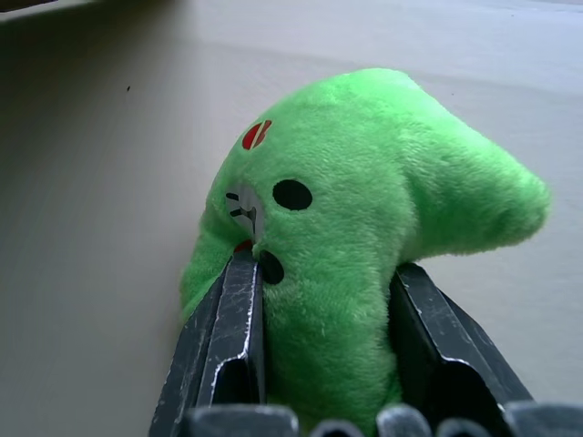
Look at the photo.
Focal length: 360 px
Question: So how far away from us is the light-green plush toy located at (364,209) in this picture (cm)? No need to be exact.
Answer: 7 cm

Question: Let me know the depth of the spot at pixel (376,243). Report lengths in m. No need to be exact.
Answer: 0.07 m

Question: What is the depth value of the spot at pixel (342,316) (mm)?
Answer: 70 mm

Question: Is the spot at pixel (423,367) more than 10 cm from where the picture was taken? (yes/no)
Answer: No

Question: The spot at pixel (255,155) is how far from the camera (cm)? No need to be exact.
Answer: 9 cm

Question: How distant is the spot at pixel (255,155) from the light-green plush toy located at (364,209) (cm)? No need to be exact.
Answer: 3 cm

